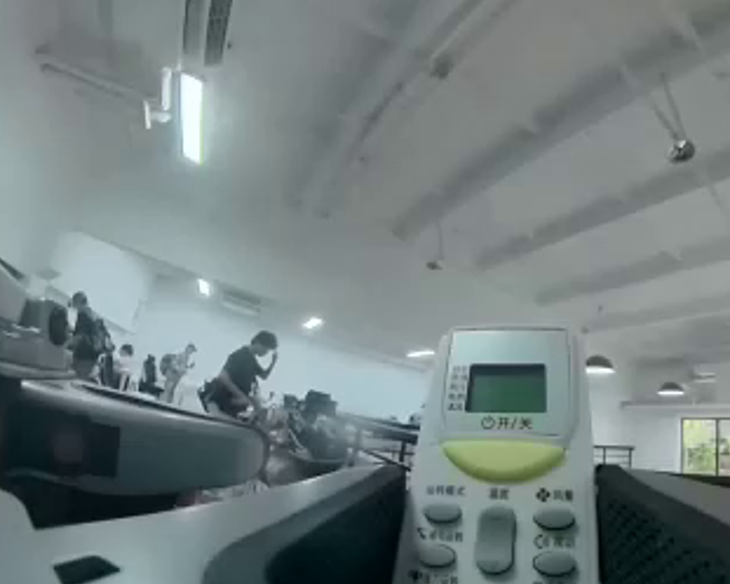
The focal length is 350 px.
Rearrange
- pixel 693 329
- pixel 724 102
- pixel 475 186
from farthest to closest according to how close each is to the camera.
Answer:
pixel 693 329 → pixel 475 186 → pixel 724 102

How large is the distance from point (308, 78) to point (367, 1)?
961 mm

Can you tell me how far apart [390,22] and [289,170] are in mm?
2375

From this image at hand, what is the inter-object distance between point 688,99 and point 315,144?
3625 millimetres

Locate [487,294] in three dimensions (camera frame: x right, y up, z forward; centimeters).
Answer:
(217.9, -4.1, 619.8)

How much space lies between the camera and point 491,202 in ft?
13.761

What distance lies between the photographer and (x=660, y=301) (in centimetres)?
457.7

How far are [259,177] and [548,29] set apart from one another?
3.712 meters

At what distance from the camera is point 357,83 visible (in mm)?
2910

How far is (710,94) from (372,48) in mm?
2773

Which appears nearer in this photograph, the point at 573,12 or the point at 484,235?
the point at 573,12

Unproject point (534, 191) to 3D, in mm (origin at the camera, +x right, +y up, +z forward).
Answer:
(1891, 1209, 3708)

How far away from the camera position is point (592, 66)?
6.707 ft

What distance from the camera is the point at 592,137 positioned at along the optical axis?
2.690 m

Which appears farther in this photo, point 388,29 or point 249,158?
point 249,158

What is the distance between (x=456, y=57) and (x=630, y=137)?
5.938 ft

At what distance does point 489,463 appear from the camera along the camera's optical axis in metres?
0.091

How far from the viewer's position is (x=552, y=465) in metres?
0.085

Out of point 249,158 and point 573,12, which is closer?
point 573,12

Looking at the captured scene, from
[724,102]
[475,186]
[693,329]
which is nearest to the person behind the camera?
[724,102]

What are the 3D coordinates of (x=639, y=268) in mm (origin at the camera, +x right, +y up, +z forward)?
(4009, 379, 4200)

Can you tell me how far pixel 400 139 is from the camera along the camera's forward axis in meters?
3.502

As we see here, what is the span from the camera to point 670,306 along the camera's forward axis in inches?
180.62
